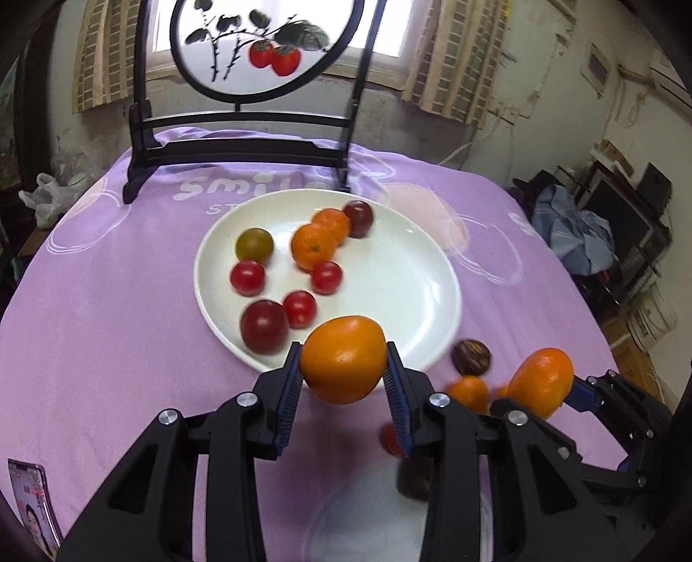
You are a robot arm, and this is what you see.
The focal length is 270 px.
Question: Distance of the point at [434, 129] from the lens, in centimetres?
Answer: Around 92.6 centimetres.

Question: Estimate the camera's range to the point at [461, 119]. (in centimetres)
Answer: Close to 75.4 centimetres.

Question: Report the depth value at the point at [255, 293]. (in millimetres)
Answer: 227 millimetres, roughly.

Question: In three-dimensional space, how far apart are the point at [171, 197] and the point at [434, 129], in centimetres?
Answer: Around 102.1 centimetres.

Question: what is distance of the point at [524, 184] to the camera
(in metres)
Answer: Looks like 0.988 metres.

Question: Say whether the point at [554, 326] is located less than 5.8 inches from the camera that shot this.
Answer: no

